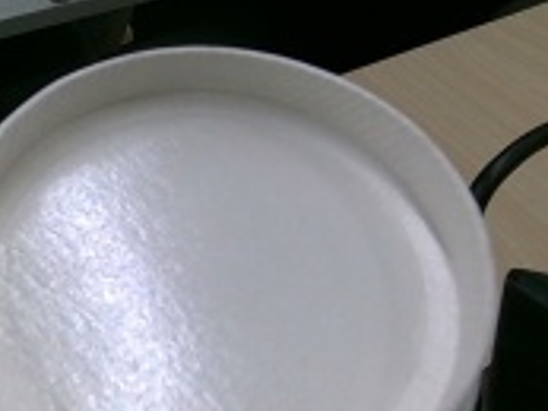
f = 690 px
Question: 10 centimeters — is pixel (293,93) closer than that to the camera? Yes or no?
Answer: Yes

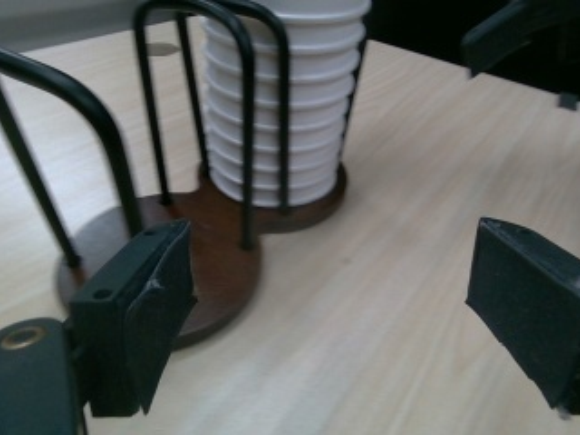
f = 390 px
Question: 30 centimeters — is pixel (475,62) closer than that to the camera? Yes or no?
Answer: Yes

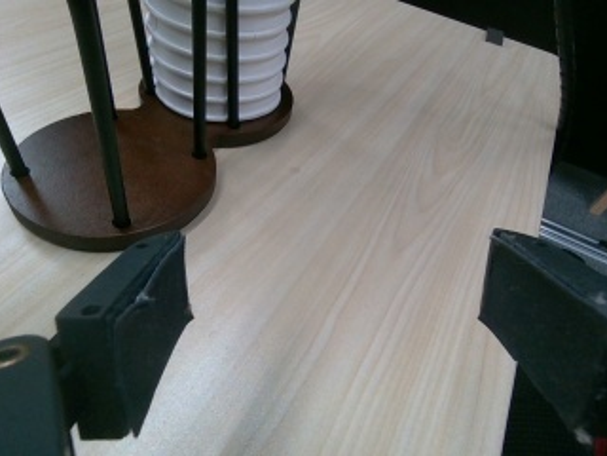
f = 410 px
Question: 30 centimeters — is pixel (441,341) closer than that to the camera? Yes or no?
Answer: Yes

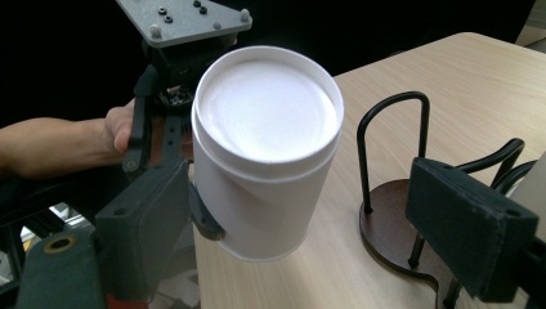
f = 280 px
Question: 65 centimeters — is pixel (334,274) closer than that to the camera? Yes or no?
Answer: Yes

